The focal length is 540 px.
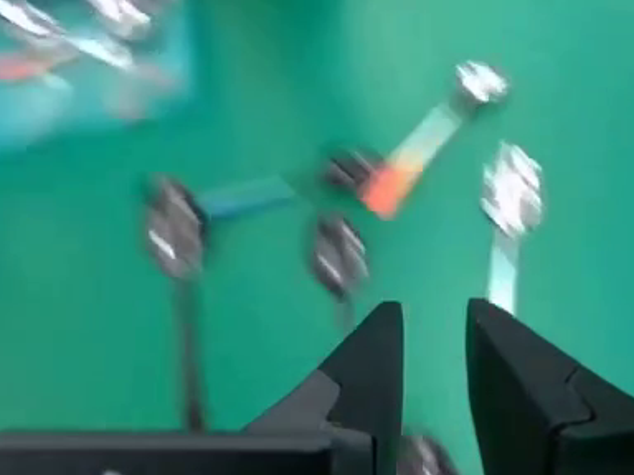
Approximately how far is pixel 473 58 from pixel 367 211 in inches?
6.54

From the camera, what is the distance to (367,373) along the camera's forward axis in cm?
7.1

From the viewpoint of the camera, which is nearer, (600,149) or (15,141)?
(600,149)

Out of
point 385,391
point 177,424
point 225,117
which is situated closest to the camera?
point 385,391

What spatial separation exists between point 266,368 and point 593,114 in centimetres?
30.4

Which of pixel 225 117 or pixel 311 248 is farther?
pixel 225 117

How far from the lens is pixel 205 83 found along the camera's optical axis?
1.488 ft

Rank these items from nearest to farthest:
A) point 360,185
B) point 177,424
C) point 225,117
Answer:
1. point 177,424
2. point 360,185
3. point 225,117

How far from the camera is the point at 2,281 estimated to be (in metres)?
0.396

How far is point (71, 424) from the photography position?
0.342 metres

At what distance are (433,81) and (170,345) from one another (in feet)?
0.913

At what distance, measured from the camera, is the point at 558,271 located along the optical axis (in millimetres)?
339

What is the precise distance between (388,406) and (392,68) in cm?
40.5

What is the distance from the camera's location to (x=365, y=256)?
36.2cm

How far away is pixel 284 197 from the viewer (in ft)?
1.289

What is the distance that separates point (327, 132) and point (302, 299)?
0.136 metres

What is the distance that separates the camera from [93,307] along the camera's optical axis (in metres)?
0.376

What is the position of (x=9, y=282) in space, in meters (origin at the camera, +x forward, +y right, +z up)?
(0.395, -0.212, -0.031)

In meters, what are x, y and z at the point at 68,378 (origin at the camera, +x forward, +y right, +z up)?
(0.356, -0.155, -0.089)

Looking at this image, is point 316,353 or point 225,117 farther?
point 225,117

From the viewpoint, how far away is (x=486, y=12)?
0.448 meters

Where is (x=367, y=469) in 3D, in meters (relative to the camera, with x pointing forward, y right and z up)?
(0.046, 0.004, -0.020)
